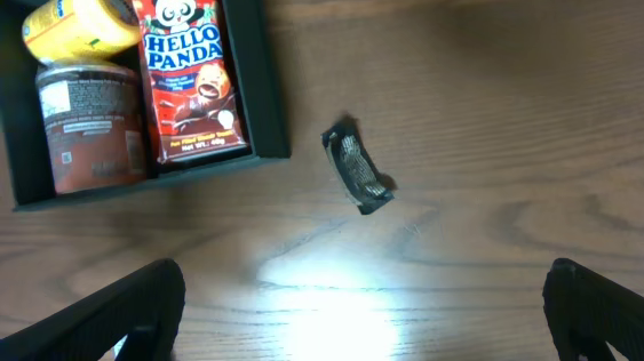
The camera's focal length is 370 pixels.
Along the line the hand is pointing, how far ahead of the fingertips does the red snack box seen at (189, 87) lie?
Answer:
7.2 inches.
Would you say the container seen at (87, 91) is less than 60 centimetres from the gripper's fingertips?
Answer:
Yes.
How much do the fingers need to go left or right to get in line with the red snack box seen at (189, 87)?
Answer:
4.8 inches to the left.
